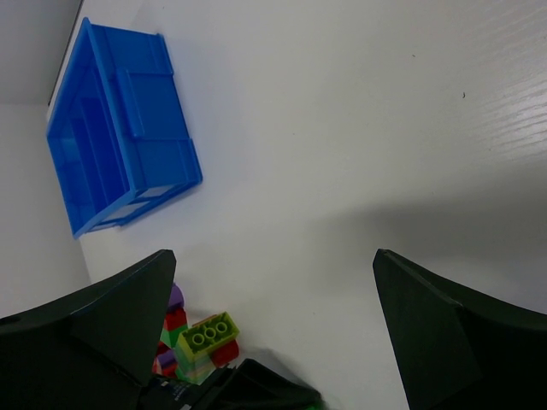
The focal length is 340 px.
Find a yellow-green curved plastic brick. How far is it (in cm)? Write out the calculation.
Position in the image: (217, 330)
Endpoints: (182, 349), (233, 324)
Apparent span = sqrt((233 - 182)^2 + (349 - 324)^2) = 57 px
True span ≈ 6.6 cm
Depth = focal length * true span / apparent span = 340 * 6.6 / 57 = 39.4 cm
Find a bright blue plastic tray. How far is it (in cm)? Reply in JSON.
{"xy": [122, 149], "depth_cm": 34.4}
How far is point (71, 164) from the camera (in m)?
0.603
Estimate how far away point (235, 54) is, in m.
0.316
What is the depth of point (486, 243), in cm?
19.0
